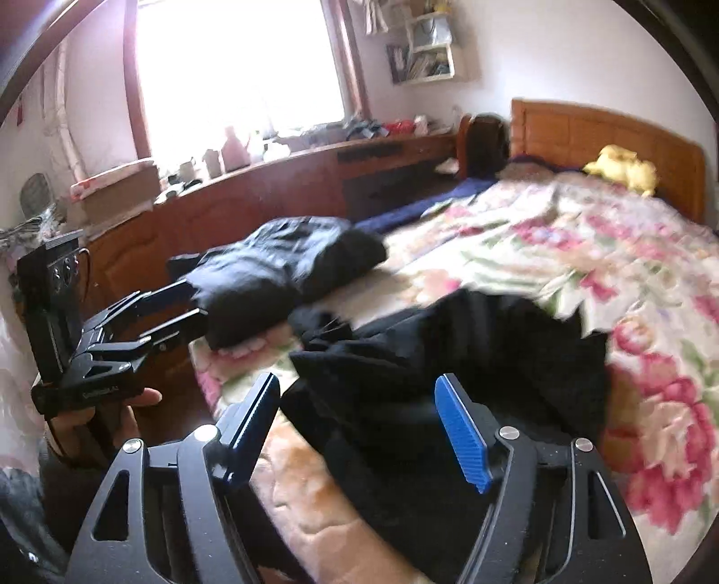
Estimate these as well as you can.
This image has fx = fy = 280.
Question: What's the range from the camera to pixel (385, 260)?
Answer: 62.7 centimetres

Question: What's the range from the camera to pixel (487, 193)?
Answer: 107.3 centimetres

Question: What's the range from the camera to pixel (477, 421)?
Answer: 7.9 centimetres

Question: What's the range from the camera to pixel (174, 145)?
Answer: 109.1 centimetres

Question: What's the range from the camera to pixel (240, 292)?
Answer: 45.6 centimetres

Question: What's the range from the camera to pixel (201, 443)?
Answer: 6.5 centimetres

